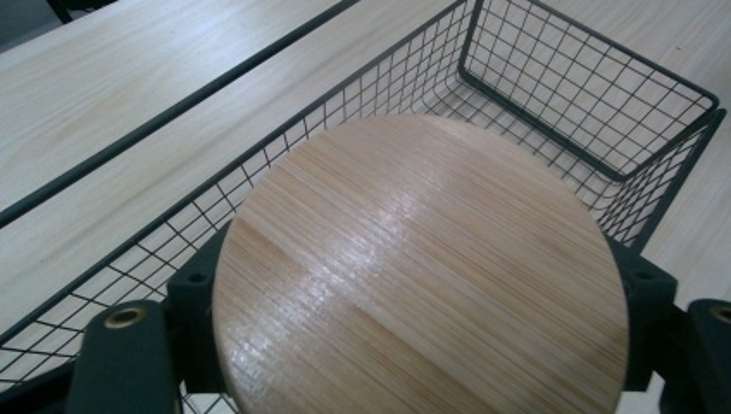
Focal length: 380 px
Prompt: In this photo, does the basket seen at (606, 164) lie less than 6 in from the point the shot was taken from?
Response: No

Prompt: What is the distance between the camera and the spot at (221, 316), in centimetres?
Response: About 6.1 cm

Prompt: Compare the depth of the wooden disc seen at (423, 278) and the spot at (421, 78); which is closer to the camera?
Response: The wooden disc seen at (423, 278)

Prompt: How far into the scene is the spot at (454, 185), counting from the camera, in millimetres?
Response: About 73 mm

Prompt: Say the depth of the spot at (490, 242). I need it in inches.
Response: About 2.6 in

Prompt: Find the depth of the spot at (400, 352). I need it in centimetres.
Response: About 5.8 cm

